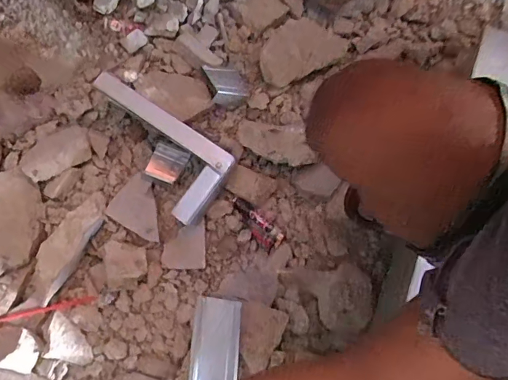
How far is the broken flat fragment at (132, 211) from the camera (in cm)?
82.0
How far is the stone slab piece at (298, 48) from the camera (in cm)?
85.1
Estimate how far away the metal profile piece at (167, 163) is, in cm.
85.1
